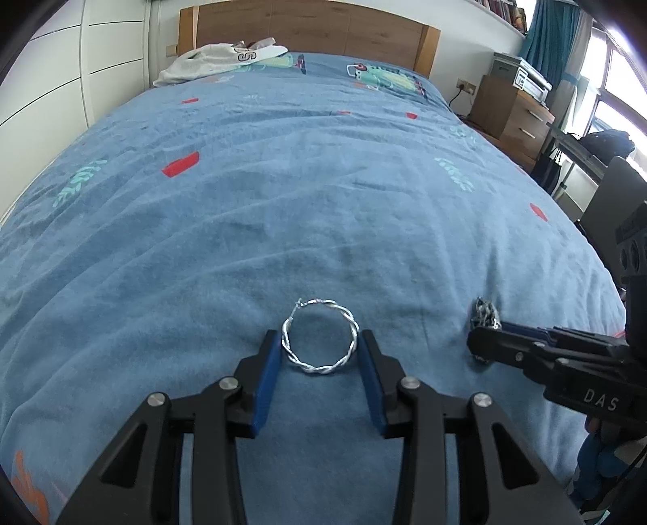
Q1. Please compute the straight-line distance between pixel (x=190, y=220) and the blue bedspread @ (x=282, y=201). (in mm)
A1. I'd say 71 millimetres.

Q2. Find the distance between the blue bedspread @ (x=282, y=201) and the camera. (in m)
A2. Somewhere near 0.182 metres.

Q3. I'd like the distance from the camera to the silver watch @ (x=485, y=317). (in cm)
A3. It's roughly 13.9 centimetres from the lens.

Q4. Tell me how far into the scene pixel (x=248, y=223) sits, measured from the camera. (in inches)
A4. Roughly 6.4 inches from the viewpoint.

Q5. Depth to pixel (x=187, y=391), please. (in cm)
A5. I'd estimate 9.6 centimetres.

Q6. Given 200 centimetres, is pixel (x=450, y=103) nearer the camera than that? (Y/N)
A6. Y

